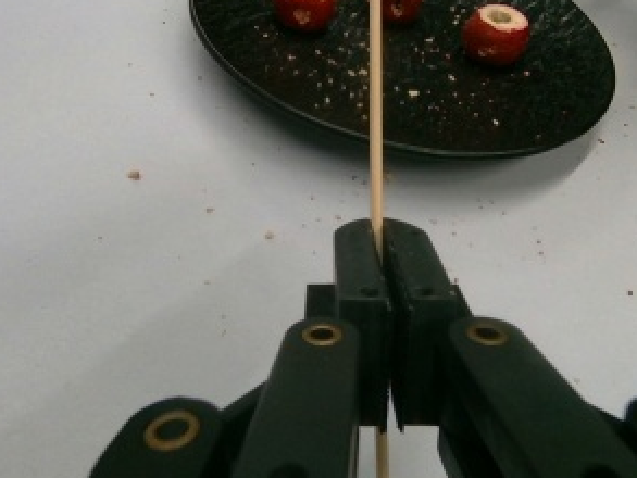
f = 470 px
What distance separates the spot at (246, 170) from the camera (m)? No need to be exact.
The spot at (246, 170) lies at roughly 0.18 m from the camera.
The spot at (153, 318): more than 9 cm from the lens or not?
Yes.
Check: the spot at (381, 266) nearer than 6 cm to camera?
No.
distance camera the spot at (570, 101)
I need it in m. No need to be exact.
In this image, the depth of the spot at (570, 101) is roughly 0.21 m.
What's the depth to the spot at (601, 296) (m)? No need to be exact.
The spot at (601, 296) lies at roughly 0.17 m from the camera.
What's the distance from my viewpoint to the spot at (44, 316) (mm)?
Relative to the camera, the spot at (44, 316) sits at a depth of 142 mm.
